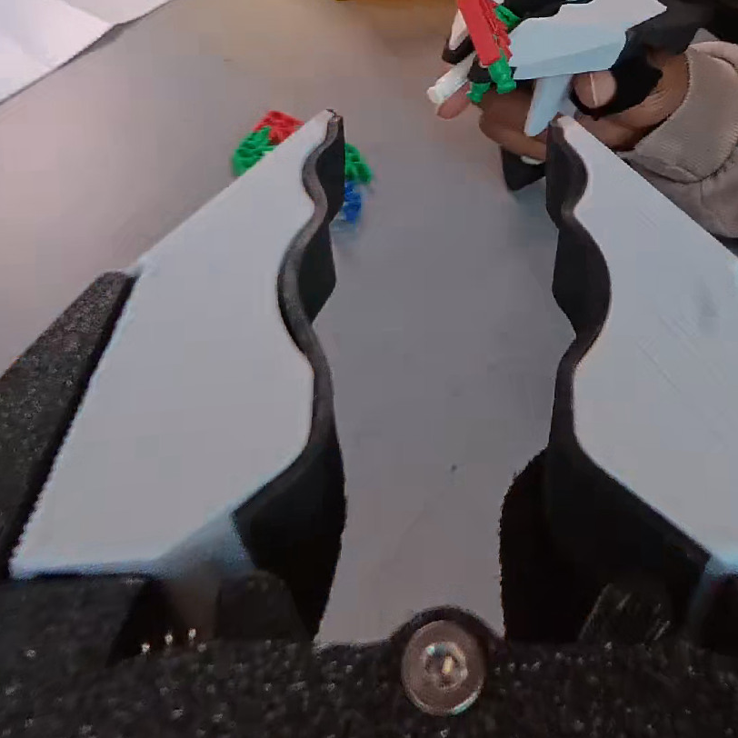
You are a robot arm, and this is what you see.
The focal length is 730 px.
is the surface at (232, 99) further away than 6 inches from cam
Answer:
yes
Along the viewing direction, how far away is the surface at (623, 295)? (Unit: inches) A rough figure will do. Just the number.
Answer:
4
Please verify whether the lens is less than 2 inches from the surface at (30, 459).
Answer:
no
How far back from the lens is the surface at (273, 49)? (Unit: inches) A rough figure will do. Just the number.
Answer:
15
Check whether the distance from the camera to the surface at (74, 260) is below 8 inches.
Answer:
no
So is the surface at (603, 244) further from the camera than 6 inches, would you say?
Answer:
no
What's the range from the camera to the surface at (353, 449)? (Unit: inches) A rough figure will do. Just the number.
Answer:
10
